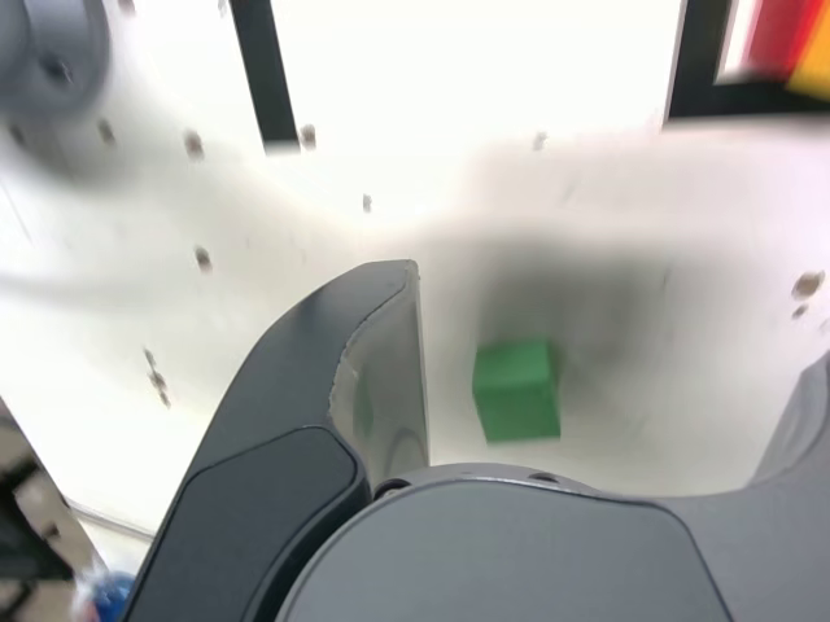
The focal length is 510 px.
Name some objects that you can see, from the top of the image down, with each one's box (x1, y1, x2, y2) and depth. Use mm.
1. red block: [747, 0, 827, 79]; 192 mm
2. green cube: [473, 341, 560, 442]; 262 mm

